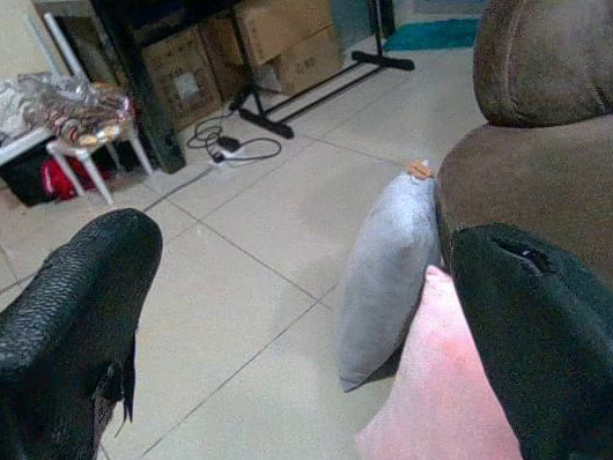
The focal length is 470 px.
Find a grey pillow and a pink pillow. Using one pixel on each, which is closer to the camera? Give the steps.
Grey pillow: pixel (397, 244), depth ≈ 73.8 cm
Pink pillow: pixel (441, 425), depth ≈ 62.4 cm
Compare the depths: 62.4 < 73.8
Closer to the camera: pink pillow
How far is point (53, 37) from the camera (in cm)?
181.0
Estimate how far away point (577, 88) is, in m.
0.773
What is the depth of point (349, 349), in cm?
90.1
